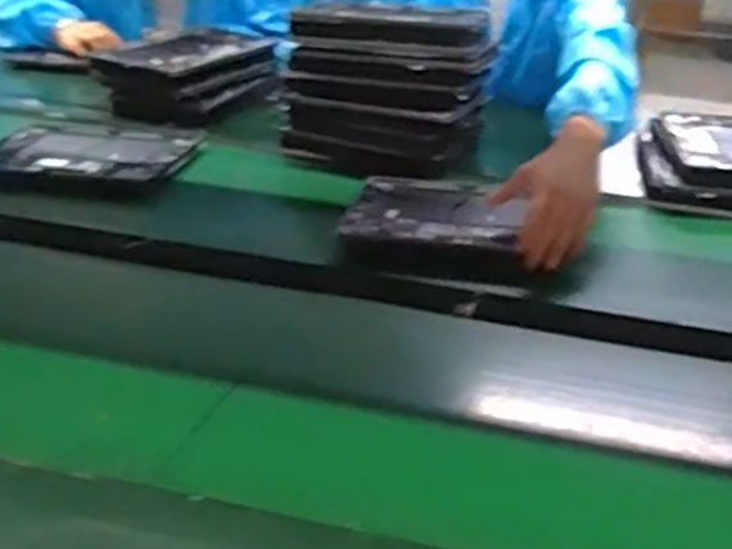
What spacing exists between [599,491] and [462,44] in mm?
684

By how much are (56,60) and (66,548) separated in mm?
1174

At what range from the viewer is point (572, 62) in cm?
109.6

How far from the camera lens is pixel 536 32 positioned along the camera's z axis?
1312 millimetres

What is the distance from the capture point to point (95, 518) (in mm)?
616

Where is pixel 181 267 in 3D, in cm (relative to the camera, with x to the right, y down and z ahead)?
(-18.6, -0.6, 94.7)

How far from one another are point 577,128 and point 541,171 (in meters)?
0.098

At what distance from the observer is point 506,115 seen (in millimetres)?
1340

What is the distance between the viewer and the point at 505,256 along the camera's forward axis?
0.894 meters

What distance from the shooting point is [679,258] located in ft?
3.161

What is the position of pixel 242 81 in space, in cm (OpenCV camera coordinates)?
(-17.5, -29.8, 135.9)

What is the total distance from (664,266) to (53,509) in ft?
2.216

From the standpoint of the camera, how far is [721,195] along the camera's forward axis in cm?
99.2

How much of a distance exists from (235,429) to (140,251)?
350mm

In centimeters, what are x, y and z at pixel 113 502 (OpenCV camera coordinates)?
(-17.0, 16.2, 62.5)

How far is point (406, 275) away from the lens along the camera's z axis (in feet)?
2.914

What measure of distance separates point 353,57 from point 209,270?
36.1cm

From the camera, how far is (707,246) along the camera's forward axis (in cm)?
98.2
